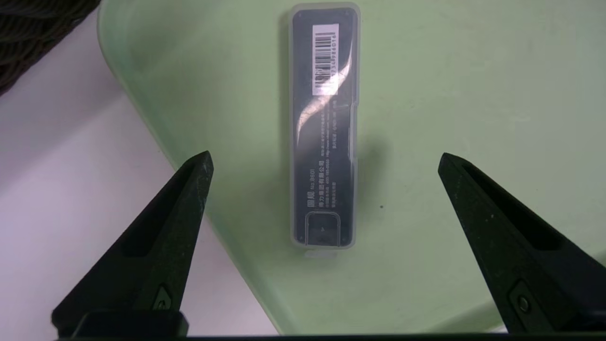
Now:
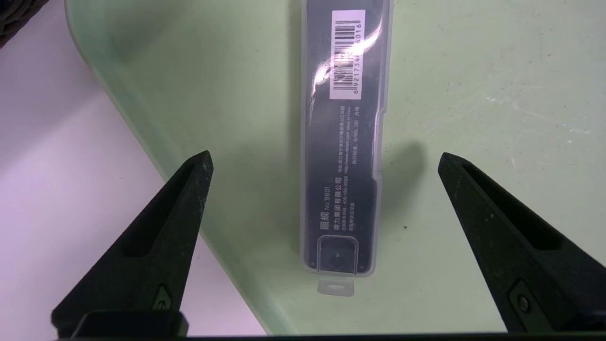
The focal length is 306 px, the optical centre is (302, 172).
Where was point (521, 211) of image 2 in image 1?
on the gripper
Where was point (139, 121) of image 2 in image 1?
[153, 120]
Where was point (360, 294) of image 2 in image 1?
[343, 266]
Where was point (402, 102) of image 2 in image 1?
[373, 99]
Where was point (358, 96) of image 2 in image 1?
[335, 92]
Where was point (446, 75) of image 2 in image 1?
[408, 76]
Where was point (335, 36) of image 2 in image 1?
[315, 45]
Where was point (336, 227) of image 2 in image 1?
[321, 204]
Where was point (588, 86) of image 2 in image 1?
[521, 83]
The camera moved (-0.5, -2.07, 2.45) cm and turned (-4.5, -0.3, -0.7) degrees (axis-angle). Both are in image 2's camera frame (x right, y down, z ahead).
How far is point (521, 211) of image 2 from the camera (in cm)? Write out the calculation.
In image 1: it moves with the camera, so can't triangulate
Depth ≈ 8.7 cm
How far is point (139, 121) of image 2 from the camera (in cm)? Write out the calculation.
In image 1: (153, 120)
Lens distortion: small
Corrected for the turn = (153, 120) rotated by (4.5, 0.3, 0.7) degrees = (153, 93)
Disparity in y = 93 - 121 = -28 px
Pixels from centre = 93 - 172 = -79 px
Depth = (focal length × move down - pixels from centre × move ahead) / disparity = (306 × (-2.07) - (-79) × 2.45) / (-28) = (-633.42 - (-193.55)) / (-28) = -439.87 / (-28) = 15.7 cm
